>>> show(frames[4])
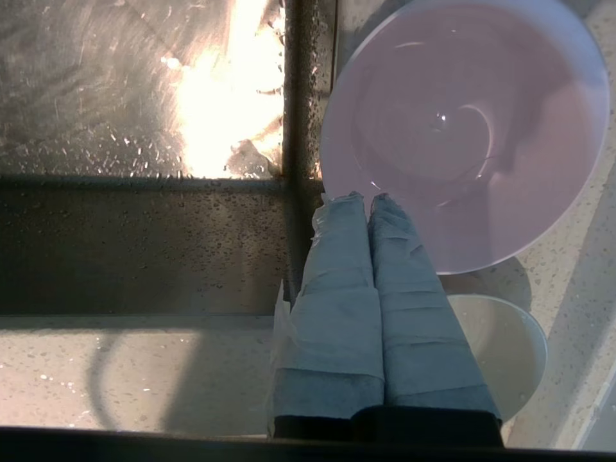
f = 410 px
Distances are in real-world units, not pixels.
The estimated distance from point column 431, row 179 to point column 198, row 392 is twenty-one centimetres.
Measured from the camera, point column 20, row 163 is forty-four centimetres away.
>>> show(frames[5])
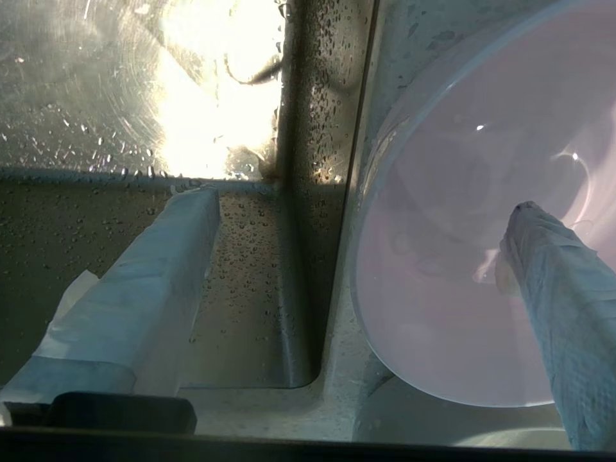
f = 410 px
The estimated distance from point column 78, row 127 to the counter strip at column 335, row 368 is thirty centimetres.
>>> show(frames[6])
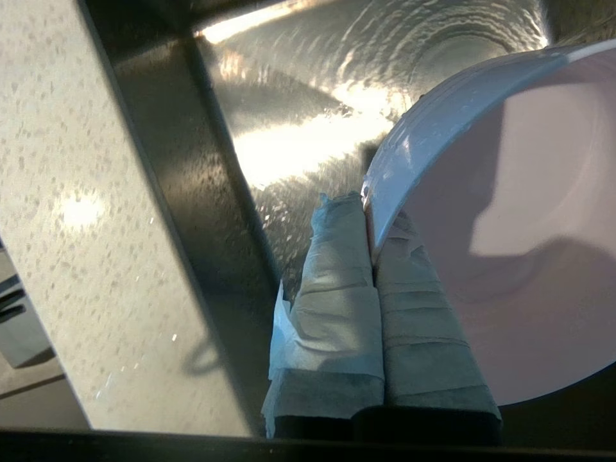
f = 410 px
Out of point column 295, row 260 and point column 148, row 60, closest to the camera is point column 148, row 60.
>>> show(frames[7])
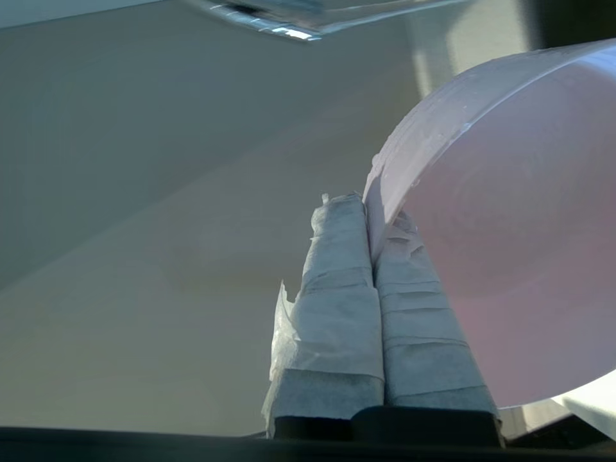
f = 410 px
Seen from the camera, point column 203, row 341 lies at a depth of fifty-one centimetres.
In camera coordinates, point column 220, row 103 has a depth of fifty centimetres.
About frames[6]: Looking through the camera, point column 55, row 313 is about twenty-seven centimetres away.
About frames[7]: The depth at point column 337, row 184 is fifty-four centimetres.
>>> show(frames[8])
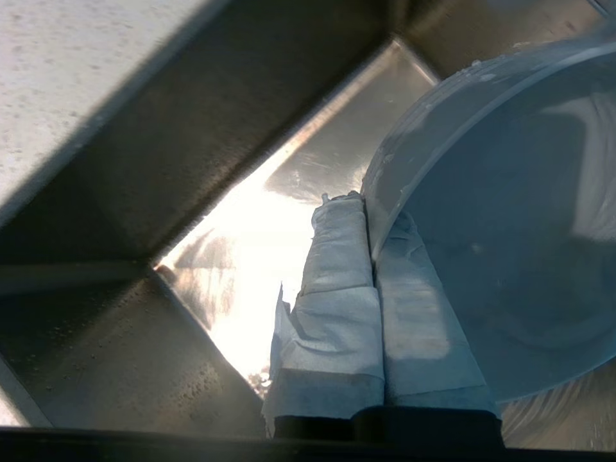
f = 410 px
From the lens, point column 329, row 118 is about forty-four centimetres away.
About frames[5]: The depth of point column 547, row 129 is fifteen centimetres.
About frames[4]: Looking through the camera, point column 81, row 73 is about forty-two centimetres away.
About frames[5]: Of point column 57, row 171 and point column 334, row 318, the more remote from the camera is point column 57, row 171.
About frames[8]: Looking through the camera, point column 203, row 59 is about twenty-eight centimetres away.
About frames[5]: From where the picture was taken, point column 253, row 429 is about twenty-two centimetres away.
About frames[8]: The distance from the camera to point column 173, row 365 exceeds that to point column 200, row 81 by nine centimetres.
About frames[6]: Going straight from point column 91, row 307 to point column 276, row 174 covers twenty-six centimetres.
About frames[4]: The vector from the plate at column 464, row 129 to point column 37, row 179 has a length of forty-four centimetres.
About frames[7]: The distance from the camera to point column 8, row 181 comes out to forty-seven centimetres.
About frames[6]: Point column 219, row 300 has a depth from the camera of thirty-one centimetres.
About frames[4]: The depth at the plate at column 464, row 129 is twenty-two centimetres.
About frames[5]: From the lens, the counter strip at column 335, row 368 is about twenty centimetres away.
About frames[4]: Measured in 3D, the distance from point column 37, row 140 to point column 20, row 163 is three centimetres.
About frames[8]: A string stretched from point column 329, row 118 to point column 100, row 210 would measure twenty-four centimetres.
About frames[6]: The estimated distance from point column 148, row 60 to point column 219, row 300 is nineteen centimetres.
